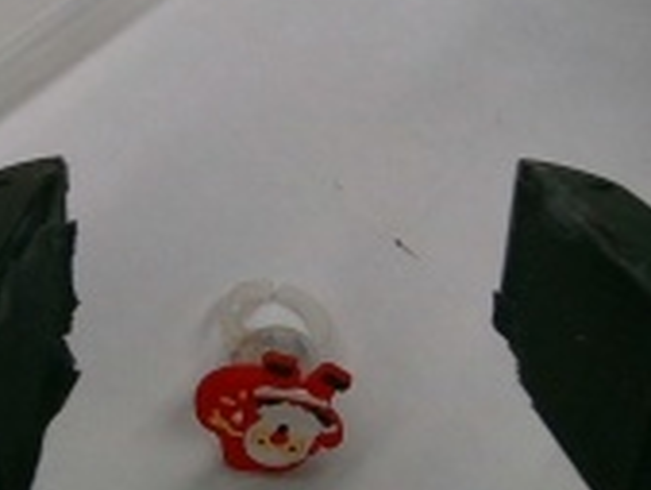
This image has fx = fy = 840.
How far back from the lens is the surface at [144, 275]? Roughly is fine. Write numbers in words. -> sixteen centimetres
Nearer to camera: the surface at [618, 237], or the surface at [433, 117]? -> the surface at [618, 237]
How far does the surface at [144, 275] sit from the surface at [487, 380]? Roughly is fine. Write numbers in words. -> seven centimetres
Between the surface at [487, 380] and the surface at [583, 287], which is nearer the lens? -> the surface at [583, 287]
Say the depth of the surface at [59, 125]. Roughly is fine. Write numbers in words. -> seventeen centimetres
Range to the surface at [140, 167]? Roughly is fine. Write numbers in words. -> seventeen centimetres
